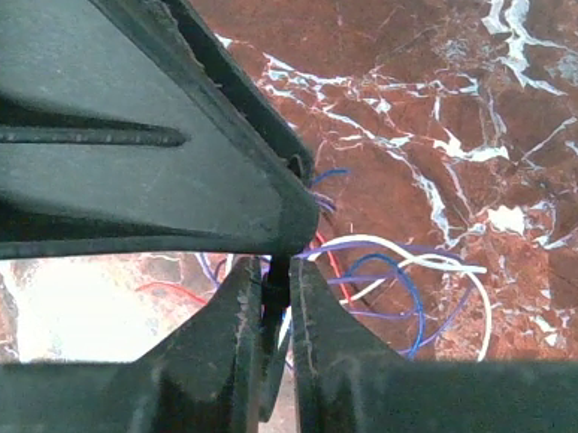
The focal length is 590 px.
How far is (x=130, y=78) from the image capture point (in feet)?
0.344

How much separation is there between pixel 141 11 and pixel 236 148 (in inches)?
1.21

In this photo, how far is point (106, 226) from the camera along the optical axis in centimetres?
11.9

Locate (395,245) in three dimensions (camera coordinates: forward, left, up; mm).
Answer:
(337, -61, -16)

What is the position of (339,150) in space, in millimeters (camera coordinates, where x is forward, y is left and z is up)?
(344, -30, 39)

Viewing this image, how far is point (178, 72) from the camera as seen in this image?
0.107 meters

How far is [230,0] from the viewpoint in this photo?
0.357 metres

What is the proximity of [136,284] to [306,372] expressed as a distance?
11.43 inches

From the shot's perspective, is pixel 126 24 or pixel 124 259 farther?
pixel 124 259

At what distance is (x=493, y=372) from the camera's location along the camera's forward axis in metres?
0.034

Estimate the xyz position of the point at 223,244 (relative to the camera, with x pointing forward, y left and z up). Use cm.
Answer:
(12.4, 1.4, -0.6)

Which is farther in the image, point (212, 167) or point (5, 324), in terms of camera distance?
point (5, 324)

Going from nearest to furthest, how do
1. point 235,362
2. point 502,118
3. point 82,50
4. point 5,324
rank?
point 235,362
point 82,50
point 502,118
point 5,324

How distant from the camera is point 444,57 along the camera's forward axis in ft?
1.118

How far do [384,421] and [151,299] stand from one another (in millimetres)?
333

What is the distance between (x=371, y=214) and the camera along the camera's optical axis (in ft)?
1.115

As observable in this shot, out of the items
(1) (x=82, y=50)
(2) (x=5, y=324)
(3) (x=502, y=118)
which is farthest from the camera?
(2) (x=5, y=324)

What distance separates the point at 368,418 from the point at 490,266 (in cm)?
31.9

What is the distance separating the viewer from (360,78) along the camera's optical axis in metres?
0.345

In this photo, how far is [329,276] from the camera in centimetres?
34.0

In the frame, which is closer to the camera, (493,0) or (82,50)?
(82,50)

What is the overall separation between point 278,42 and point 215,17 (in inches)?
1.69

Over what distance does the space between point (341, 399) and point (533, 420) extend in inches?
0.46
